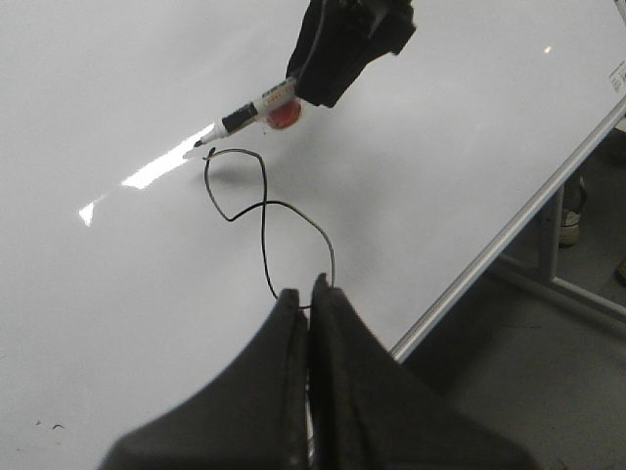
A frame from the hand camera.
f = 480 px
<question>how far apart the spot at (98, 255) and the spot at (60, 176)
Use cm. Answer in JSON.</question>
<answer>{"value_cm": 6.3}</answer>
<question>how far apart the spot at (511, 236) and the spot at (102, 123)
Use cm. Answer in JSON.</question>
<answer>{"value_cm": 42.7}</answer>
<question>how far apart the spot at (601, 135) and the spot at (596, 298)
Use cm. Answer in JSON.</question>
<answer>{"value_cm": 68.2}</answer>
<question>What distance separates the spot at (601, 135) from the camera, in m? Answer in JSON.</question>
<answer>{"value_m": 0.605}</answer>
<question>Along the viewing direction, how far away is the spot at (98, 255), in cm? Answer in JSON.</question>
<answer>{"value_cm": 35.8}</answer>
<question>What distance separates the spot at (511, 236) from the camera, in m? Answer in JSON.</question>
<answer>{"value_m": 0.537}</answer>
